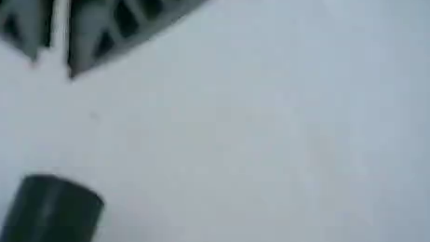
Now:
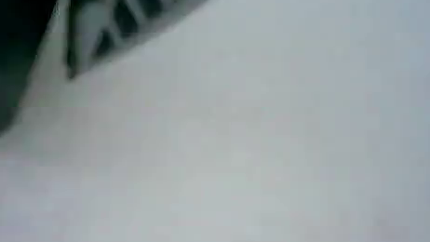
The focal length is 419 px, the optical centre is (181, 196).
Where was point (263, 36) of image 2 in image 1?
[251, 81]
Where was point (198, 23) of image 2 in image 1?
[200, 68]
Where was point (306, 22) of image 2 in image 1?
[286, 69]
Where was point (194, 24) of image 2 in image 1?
[197, 69]
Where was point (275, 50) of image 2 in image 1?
[259, 93]
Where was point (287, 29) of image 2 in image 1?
[270, 75]
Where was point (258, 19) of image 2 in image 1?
[248, 65]
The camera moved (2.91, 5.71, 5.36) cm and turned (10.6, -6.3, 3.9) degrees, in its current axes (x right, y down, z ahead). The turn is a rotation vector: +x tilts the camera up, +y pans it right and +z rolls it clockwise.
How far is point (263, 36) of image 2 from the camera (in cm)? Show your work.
Same point in image 1: (251, 81)
Lens distortion: small
Corrected for the turn = (251, 81) rotated by (-10.6, 6.3, -3.9) degrees = (291, 154)
Shift in y = 154 − 36 = 118 px
Pixels from centre = 154 − 196 = -42 px
Depth = (focal length × move down − pixels from centre × move ahead) ÷ shift = (419 × 5.71 − (-42) × 5.36) ÷ 118 = (2392.49 − (-225.12)) ÷ 118 = 2617.61 ÷ 118 = 22.2 cm
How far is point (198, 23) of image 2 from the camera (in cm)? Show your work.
Same point in image 1: (200, 68)
Lens distortion: small
Corrected for the turn = (200, 68) rotated by (-10.6, 6.3, -3.9) degrees = (239, 146)
Shift in y = 146 − 23 = 123 px
Pixels from centre = 146 − 196 = -50 px
Depth = (focal length × move down − pixels from centre × move ahead) ÷ shift = (419 × 5.71 − (-50) × 5.36) ÷ 123 = (2392.49 − (-268)) ÷ 123 = 2660.49 ÷ 123 = 21.6 cm
